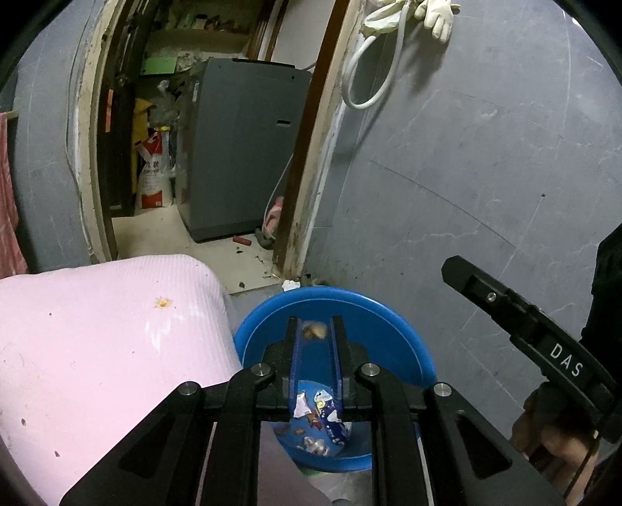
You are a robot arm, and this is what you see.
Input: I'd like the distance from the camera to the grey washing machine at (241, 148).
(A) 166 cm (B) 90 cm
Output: B
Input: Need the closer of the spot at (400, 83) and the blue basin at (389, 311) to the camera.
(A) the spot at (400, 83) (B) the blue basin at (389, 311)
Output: B
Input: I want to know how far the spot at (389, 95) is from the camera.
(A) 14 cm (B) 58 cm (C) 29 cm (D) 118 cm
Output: B
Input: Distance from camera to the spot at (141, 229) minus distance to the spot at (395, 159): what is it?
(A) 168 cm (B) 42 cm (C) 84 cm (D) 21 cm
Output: B
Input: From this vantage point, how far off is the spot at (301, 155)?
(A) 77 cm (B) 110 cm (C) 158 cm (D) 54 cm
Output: A
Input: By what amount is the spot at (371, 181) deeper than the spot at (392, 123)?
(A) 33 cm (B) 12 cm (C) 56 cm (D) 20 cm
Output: B
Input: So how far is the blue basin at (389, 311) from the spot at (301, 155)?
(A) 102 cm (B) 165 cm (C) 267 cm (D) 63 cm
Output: D
